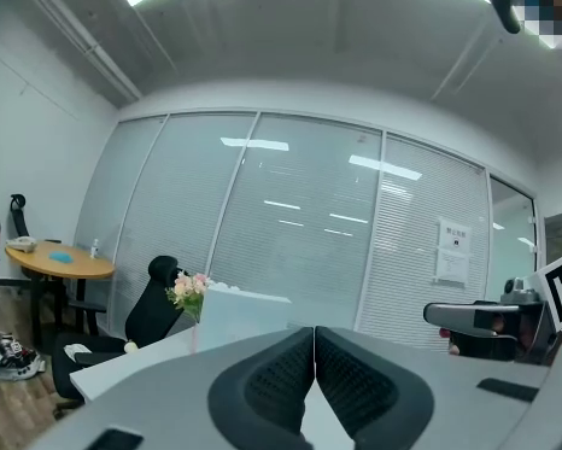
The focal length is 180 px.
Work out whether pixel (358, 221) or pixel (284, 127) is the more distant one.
pixel (284, 127)

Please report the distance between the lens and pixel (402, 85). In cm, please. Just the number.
145

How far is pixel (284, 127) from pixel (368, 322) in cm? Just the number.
170

